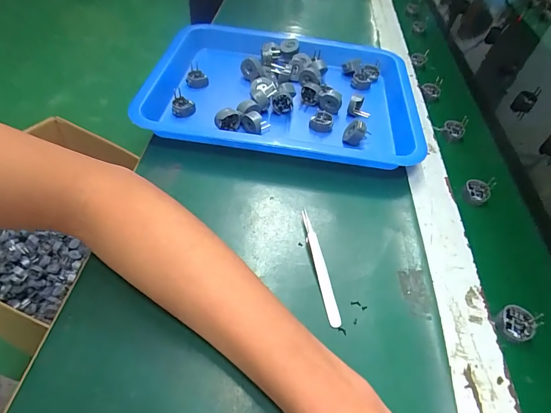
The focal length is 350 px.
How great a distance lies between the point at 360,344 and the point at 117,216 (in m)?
0.202

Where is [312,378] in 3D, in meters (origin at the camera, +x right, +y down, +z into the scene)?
(0.022, 0.102, 0.205)

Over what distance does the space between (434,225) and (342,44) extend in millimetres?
318

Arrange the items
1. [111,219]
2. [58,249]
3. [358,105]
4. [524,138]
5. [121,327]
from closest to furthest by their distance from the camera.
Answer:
[111,219]
[121,327]
[358,105]
[58,249]
[524,138]

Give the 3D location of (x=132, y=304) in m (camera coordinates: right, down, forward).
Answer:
(-0.114, 0.077, 0.276)

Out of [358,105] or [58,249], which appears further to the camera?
[58,249]

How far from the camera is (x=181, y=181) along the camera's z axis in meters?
0.362

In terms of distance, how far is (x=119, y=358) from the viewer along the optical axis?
9.79 inches

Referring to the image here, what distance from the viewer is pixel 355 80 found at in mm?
510

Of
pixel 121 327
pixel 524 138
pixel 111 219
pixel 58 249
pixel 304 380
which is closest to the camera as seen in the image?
pixel 304 380

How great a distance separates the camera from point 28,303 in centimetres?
78.6

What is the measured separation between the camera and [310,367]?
0.692 ft

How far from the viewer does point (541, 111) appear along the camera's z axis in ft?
3.532

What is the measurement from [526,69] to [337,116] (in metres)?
0.854

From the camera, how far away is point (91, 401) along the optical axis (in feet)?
0.749

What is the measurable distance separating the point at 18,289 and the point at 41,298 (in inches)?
1.95

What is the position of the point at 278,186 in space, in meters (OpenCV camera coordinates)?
(0.003, -0.022, 0.373)

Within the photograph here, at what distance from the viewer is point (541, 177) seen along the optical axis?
3.553 feet

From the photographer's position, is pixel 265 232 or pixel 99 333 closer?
pixel 99 333

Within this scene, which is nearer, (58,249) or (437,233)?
(437,233)

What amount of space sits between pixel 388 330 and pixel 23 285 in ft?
2.691

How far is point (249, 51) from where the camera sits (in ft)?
1.768

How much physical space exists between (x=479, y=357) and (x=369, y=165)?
218mm
